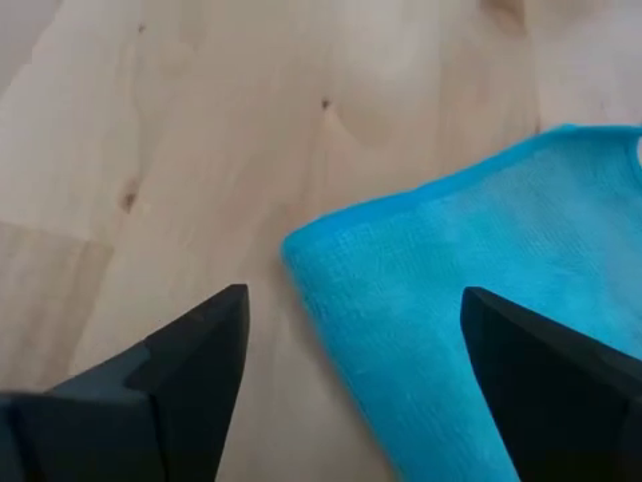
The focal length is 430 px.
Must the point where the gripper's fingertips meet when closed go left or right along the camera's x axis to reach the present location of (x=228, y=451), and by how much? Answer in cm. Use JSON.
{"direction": "left", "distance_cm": 2.9}

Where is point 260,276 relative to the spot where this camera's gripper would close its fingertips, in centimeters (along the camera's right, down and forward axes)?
(-2.4, -0.9, 0.9)

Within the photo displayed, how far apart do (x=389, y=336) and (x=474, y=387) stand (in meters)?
0.027

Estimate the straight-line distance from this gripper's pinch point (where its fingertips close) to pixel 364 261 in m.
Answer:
0.023

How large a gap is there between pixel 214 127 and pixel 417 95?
0.079 metres

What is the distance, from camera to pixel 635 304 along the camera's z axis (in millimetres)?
148

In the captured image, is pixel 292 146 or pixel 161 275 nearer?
pixel 161 275

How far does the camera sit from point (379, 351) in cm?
11.7

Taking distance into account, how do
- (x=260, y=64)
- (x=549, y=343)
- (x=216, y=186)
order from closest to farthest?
(x=549, y=343) < (x=216, y=186) < (x=260, y=64)

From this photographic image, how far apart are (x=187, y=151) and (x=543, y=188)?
0.408 feet

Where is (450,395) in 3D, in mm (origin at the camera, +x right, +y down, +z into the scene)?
(34, 41, 117)

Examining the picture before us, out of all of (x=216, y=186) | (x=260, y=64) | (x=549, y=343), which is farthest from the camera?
(x=260, y=64)

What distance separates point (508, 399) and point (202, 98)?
0.396 feet

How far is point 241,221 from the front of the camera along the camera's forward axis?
0.125 m

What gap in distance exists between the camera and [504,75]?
0.189 metres

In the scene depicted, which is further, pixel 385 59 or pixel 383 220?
pixel 385 59

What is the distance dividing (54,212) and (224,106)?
0.060 meters

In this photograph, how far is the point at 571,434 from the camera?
6.9 centimetres

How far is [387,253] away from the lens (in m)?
0.131

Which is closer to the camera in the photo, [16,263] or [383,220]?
[16,263]

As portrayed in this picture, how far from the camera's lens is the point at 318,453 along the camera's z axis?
0.103m

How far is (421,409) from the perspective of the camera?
11.3cm

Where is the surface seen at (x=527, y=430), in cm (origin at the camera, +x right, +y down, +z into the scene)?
(3.8, 3.5, 8.0)

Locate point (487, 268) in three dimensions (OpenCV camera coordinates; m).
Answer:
(0.052, 0.009, 0.139)

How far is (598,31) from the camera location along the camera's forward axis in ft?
0.744

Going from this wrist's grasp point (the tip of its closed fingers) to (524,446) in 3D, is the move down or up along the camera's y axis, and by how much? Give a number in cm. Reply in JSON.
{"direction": "down", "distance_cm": 2.0}

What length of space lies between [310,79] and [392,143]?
38 mm
